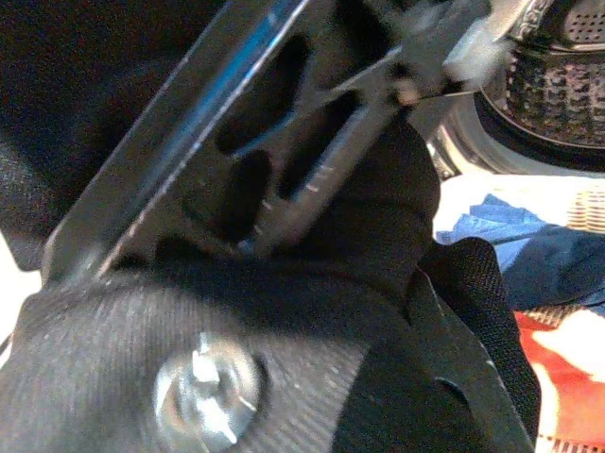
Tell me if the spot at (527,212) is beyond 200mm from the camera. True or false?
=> True
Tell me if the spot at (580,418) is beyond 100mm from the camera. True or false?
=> True
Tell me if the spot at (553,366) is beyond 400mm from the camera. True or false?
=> False
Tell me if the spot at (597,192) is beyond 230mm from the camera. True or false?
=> True
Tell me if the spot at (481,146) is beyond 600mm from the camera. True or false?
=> False
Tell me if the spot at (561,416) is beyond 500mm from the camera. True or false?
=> False
